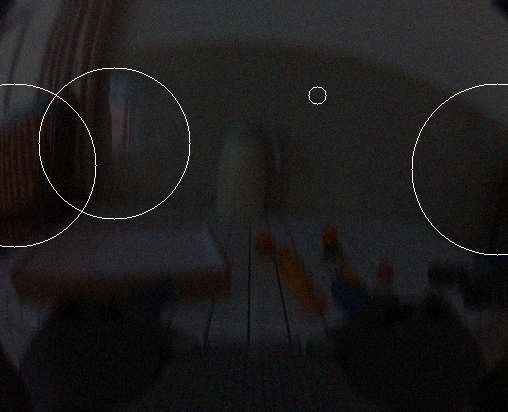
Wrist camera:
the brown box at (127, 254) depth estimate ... 16 inches
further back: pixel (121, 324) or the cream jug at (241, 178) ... The cream jug at (241, 178)
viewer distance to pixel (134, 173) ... 29 inches
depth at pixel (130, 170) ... 29 inches
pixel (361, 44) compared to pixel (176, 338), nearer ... Pixel (176, 338)
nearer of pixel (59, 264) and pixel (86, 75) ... Pixel (59, 264)
